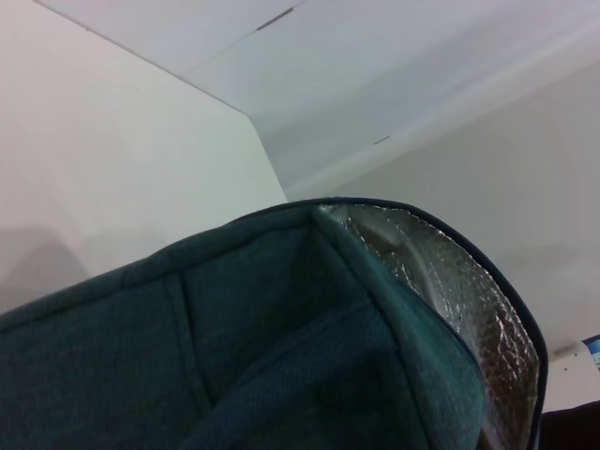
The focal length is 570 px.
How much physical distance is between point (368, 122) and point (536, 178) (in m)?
0.59

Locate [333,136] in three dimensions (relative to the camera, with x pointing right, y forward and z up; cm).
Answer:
(7.4, 108.1, 17.3)

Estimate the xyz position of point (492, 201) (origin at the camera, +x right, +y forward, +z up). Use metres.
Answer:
(0.505, 1.465, 0.068)

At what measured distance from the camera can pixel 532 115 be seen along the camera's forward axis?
1428 millimetres

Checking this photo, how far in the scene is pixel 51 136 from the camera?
0.38 meters

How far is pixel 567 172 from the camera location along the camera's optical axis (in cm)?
142.3

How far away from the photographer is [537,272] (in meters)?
1.46

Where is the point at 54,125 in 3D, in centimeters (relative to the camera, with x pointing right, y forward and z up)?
(-15.9, 38.4, 6.8)

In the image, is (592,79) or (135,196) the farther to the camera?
(592,79)

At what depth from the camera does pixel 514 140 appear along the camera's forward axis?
1.44 metres

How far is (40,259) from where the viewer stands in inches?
12.42

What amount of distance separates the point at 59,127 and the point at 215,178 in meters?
0.23

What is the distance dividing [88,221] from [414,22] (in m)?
0.52

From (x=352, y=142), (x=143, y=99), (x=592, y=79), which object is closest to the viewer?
(x=143, y=99)

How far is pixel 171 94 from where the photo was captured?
0.60m

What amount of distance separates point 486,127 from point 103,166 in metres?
1.23

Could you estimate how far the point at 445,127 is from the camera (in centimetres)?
137.7

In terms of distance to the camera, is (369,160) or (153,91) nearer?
(153,91)

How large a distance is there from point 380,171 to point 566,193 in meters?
0.46

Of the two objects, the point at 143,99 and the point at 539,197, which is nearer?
the point at 143,99

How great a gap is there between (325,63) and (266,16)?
0.587 ft

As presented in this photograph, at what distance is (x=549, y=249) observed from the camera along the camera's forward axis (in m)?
1.45

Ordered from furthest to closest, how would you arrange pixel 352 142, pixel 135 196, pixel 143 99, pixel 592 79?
pixel 592 79 > pixel 352 142 > pixel 143 99 > pixel 135 196
